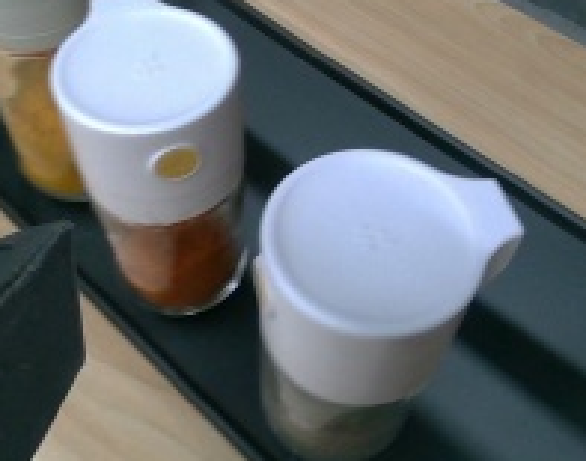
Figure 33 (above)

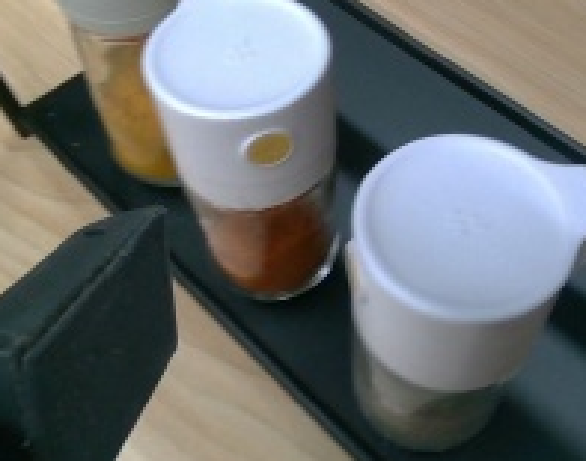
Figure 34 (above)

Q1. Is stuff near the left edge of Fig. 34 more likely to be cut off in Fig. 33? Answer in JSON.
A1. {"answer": "yes"}

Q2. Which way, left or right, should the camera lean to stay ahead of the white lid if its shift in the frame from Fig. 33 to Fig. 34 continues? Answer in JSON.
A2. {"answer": "right"}

